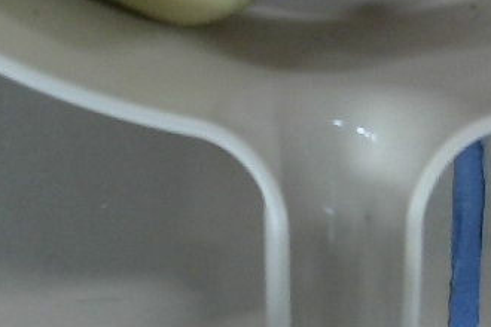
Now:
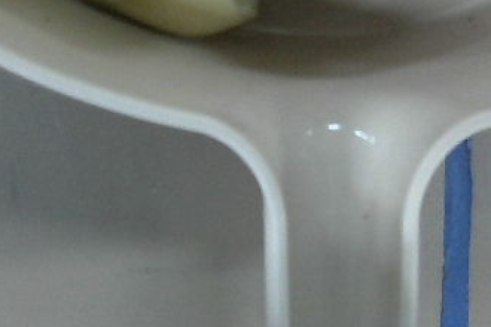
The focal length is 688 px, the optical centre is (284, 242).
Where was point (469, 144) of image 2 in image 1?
[481, 139]
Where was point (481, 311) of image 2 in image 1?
out of view
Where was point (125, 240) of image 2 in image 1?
[73, 265]
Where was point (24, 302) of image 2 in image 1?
out of view
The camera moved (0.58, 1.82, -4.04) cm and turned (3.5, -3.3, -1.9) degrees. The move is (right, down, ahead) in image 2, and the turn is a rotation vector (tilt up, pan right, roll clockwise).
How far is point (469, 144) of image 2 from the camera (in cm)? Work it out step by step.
In image 1: (481, 139)
Lens distortion: small
Corrected for the turn = (481, 139) rotated by (-3.5, 3.3, 1.9) degrees = (526, 187)
Shift in x = 526 − 469 = 57 px
Pixels from centre = 526 − 284 = 242 px
Depth = (focal length × move right − pixels from centre × move ahead) / shift = (688 × 0.58 − 242 × (-4.04)) / 57 = (399.04 − (-977.68)) / 57 = 1376.72 / 57 = 24.2 cm
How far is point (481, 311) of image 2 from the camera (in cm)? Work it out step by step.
In image 1: out of view, so can't triangulate
Depth by eye ≈ 26.0 cm
